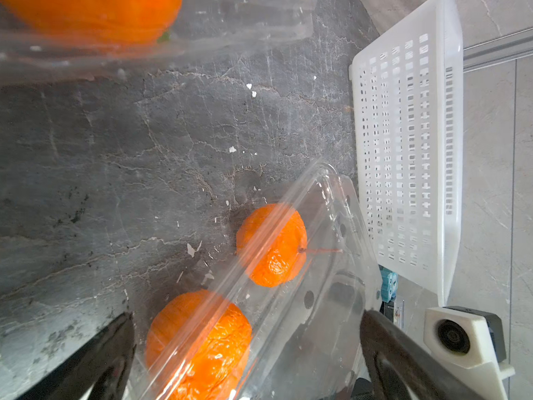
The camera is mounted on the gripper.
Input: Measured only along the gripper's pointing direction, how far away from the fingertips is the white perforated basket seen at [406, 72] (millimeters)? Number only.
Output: 225
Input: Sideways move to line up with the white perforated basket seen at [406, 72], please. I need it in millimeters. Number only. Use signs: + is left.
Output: -173
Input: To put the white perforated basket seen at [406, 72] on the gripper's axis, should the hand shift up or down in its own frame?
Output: up
